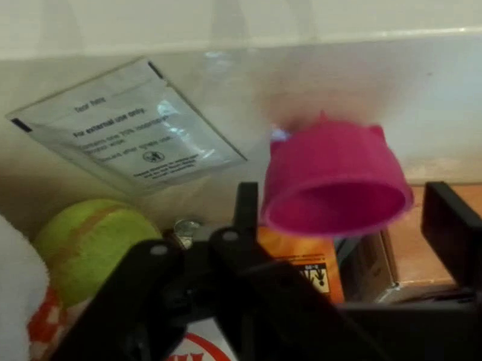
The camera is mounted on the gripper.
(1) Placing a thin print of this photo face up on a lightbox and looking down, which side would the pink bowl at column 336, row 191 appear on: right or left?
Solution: right
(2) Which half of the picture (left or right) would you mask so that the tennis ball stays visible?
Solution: right
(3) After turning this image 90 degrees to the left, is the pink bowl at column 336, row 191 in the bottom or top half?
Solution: top
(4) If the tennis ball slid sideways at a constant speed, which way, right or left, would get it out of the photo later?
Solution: right
